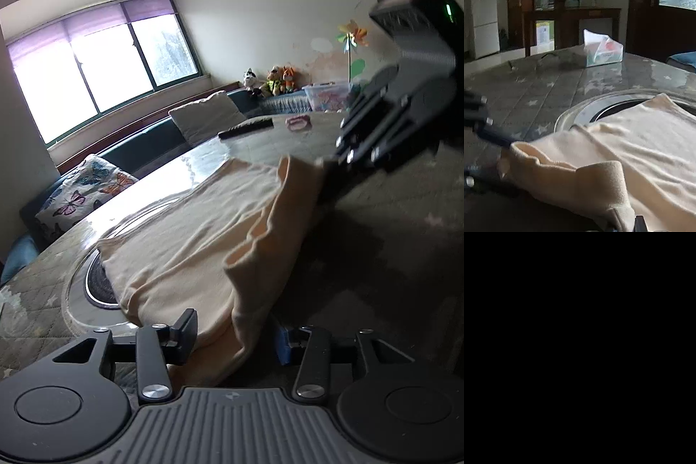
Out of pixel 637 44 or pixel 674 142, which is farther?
pixel 637 44

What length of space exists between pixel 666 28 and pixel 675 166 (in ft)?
7.90

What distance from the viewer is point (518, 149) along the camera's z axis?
235 millimetres

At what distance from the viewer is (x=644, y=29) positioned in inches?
101.27

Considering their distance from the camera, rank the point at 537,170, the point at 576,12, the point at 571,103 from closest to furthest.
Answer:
the point at 537,170 → the point at 571,103 → the point at 576,12

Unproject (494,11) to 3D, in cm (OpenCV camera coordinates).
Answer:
(-163.1, -197.5, 398.2)

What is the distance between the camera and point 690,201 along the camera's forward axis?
22.1cm

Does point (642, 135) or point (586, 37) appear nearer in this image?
point (642, 135)

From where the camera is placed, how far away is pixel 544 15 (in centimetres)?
260.3

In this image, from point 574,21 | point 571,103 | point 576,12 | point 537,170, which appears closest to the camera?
point 537,170

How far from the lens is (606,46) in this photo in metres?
0.66

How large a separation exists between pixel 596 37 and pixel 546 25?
4.32 meters

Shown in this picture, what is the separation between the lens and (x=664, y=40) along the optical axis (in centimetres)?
237.5

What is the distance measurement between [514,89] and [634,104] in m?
0.27

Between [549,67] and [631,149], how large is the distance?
0.42 m

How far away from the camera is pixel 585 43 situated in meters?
0.64

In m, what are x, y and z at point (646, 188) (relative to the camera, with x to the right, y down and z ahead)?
(0.058, 0.063, 0.197)

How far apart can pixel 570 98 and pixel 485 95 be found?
0.683ft

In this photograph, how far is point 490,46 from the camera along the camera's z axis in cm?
420.7

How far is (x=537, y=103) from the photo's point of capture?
0.46m

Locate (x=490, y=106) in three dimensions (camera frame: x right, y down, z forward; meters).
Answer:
(-0.183, -0.025, 0.469)

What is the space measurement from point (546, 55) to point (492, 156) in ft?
1.75

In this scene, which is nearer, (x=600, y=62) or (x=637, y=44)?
(x=600, y=62)
